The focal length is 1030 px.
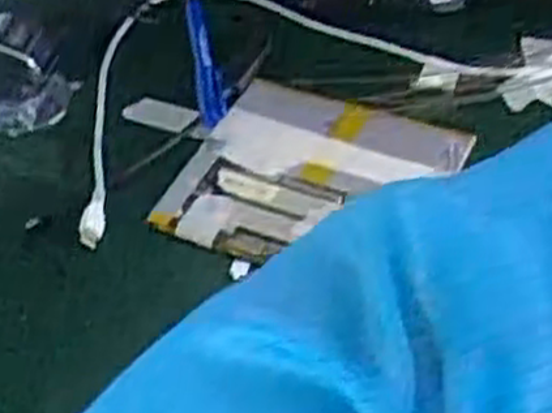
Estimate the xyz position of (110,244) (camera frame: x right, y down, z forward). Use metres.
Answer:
(-0.080, 0.018, 0.492)

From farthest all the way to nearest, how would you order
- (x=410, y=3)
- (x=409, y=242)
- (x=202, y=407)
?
(x=410, y=3) > (x=409, y=242) > (x=202, y=407)

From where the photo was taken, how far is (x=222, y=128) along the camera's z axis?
1.796ft

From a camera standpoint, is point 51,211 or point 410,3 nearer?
point 51,211

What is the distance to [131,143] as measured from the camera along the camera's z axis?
0.543 m

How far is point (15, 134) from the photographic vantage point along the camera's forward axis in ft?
1.854

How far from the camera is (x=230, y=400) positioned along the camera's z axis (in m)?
0.248

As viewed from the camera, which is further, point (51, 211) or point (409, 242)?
point (51, 211)

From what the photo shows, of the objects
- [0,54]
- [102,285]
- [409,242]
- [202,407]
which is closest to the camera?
[202,407]

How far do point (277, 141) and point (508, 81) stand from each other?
0.452 ft

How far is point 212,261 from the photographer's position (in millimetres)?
489

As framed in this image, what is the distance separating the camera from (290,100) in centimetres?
56.4

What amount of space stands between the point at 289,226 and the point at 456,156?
0.101 metres

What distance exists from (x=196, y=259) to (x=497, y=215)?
233 mm

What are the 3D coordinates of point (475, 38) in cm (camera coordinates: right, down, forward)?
(12.2, -10.3, 63.0)

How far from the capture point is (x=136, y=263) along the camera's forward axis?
1.606ft

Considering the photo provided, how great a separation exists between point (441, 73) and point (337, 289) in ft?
1.025

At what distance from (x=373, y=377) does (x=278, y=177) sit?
0.890ft

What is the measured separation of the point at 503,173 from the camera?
289 millimetres

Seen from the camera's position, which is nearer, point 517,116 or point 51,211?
point 51,211

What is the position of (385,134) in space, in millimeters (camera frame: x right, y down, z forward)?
(58, -38, 544)

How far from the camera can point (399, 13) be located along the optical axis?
1.982 ft
